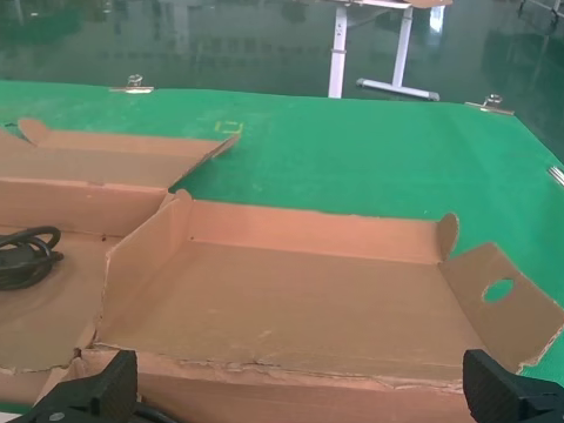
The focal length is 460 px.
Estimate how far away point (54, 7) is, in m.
4.01
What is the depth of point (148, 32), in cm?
342.2
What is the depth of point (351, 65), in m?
2.75
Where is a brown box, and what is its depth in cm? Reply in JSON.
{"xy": [280, 326], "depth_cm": 31.5}
